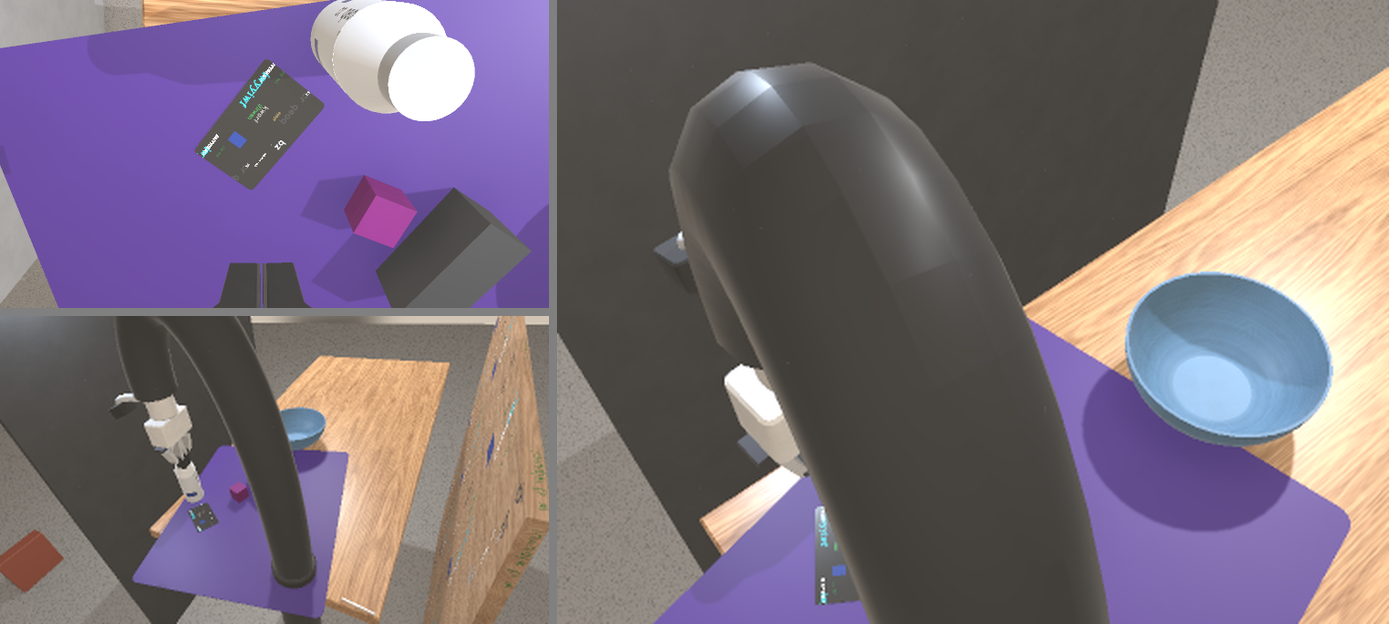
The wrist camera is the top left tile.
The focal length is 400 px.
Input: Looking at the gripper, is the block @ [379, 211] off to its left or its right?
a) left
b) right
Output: b
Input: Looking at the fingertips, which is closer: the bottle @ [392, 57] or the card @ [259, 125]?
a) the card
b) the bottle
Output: b
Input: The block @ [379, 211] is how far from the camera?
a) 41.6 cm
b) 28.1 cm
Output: b
